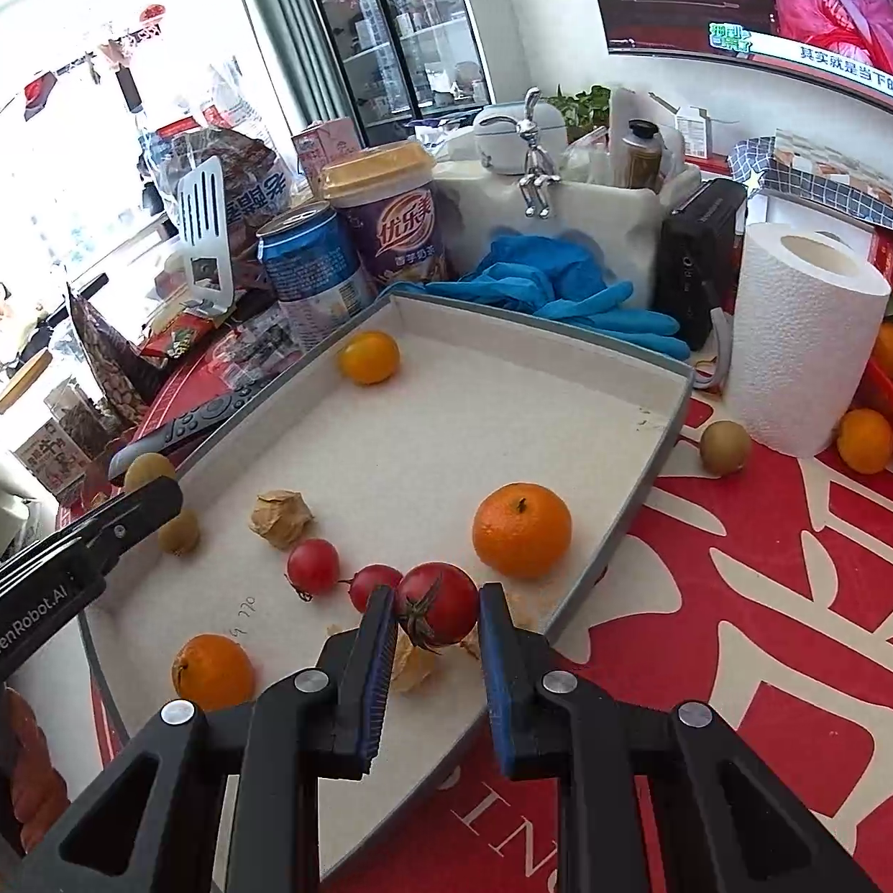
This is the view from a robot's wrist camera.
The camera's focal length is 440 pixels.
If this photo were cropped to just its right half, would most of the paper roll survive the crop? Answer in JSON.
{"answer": "yes"}
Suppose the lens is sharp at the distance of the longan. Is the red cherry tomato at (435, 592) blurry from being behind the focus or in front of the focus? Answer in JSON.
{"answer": "in front of the focus"}
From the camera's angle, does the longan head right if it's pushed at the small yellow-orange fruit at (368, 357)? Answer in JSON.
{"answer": "yes"}
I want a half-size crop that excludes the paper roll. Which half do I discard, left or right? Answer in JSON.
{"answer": "right"}
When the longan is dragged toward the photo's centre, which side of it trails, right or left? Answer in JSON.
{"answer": "left"}
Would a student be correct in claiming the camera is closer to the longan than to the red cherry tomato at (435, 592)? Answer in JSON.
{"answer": "no"}
